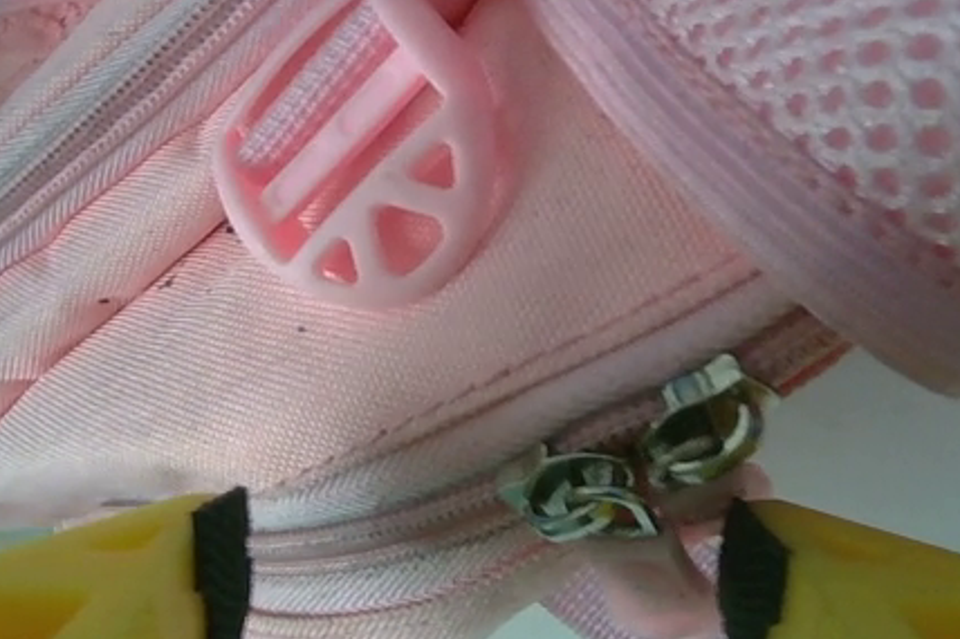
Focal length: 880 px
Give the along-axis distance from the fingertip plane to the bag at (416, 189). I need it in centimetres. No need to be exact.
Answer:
Approx. 3 cm.
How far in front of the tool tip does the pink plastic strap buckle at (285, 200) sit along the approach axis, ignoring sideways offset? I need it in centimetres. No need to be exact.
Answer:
4 cm in the pointing direction.
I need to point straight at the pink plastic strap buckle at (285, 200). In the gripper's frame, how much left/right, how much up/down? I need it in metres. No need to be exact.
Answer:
Go 0.03 m left and 0.02 m up.
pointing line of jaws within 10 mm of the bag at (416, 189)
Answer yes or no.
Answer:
No
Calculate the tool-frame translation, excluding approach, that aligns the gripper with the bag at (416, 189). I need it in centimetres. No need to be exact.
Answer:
Shift 1 cm left and 3 cm up.
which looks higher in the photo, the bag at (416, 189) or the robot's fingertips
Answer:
In the photo, the bag at (416, 189) appears higher than the robot's fingertips.
